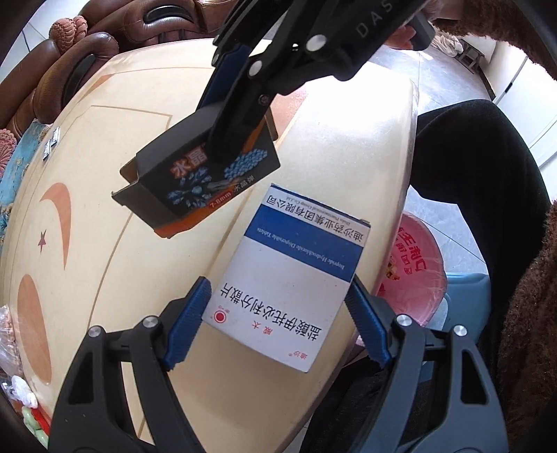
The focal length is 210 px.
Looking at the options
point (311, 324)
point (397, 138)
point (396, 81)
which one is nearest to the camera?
point (311, 324)

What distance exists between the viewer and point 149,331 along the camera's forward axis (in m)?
0.065

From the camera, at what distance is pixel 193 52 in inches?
10.67

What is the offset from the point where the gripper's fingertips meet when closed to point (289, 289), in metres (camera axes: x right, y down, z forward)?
(0.005, -0.003, -0.030)

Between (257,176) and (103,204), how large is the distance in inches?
7.58

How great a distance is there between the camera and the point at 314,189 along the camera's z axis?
0.176 metres

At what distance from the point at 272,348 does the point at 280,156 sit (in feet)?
0.506

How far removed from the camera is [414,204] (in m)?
0.655

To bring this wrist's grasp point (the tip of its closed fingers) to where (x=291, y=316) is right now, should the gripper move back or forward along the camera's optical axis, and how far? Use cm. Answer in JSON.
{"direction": "back", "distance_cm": 3.5}

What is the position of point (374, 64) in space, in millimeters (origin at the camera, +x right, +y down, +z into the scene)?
(147, -245, 238)

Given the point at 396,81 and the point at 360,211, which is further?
the point at 396,81

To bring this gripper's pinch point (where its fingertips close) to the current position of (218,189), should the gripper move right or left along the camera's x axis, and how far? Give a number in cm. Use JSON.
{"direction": "left", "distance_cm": 3.7}

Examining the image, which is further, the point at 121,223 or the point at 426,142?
the point at 426,142

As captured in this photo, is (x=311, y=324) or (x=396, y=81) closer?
(x=311, y=324)

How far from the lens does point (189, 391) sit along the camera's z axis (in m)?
0.128

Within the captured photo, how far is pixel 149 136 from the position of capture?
208 millimetres

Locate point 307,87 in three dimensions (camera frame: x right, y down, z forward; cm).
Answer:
(3.4, -16.1, 21.7)

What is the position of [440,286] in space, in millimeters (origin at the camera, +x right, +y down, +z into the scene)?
(309, 120, 310)

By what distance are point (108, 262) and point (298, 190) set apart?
202 millimetres

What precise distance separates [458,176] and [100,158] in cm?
61.4

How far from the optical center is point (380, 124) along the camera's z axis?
197 mm

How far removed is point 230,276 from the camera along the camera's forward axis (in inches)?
4.11

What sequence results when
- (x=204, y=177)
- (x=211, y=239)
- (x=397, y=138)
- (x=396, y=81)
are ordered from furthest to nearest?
(x=396, y=81) > (x=397, y=138) > (x=211, y=239) > (x=204, y=177)

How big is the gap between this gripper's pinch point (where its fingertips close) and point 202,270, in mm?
67

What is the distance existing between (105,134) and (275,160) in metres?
0.286

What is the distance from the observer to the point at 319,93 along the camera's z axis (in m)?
0.213

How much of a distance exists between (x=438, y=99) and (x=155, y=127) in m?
1.478
